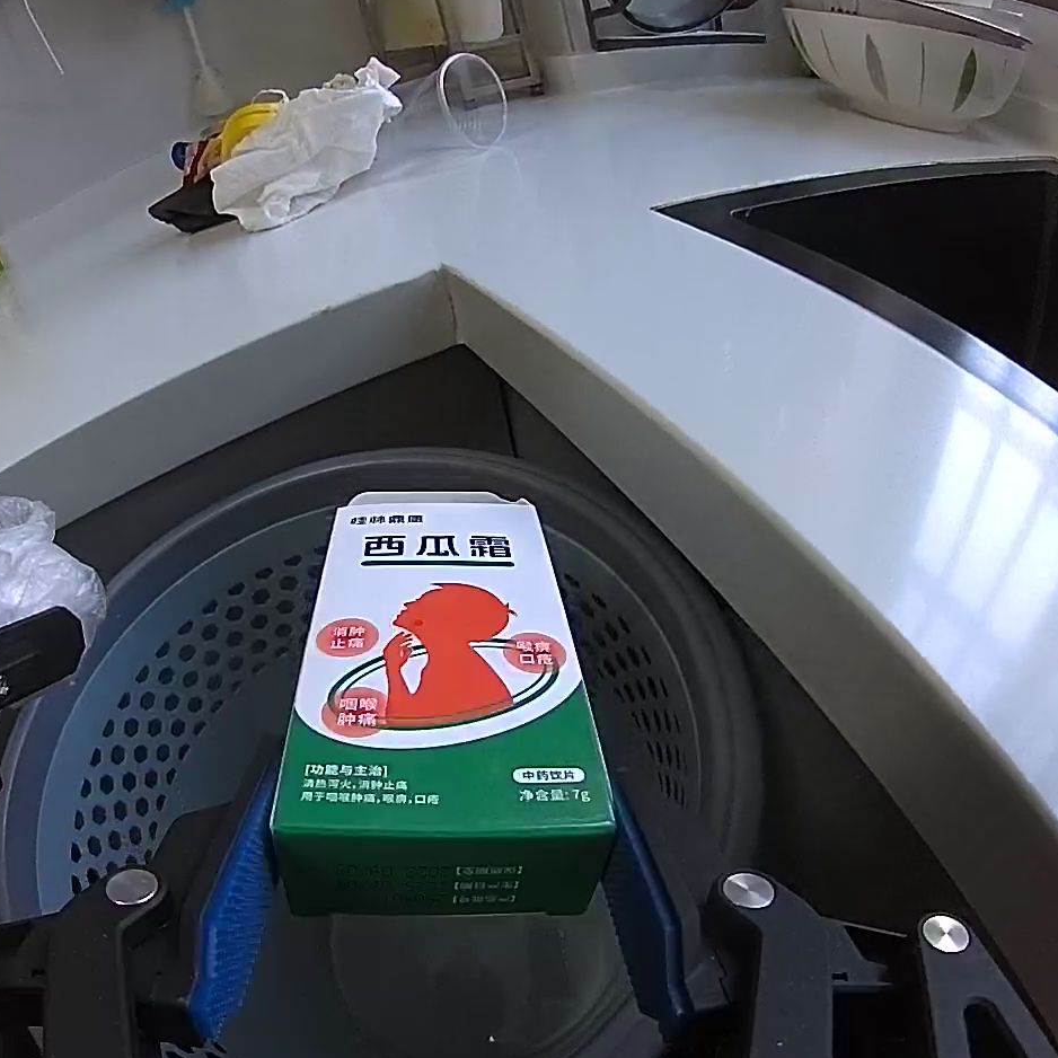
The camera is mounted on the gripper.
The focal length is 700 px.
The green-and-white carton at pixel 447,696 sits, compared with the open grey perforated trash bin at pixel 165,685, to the right in the photo.
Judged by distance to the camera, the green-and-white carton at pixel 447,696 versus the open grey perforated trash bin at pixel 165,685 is closer.
